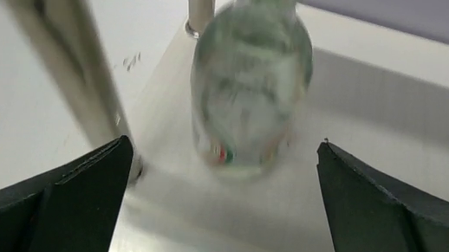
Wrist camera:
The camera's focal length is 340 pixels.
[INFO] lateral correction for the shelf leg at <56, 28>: left
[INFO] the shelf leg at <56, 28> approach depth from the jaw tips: 11 mm
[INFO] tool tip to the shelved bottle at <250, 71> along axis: 29 mm
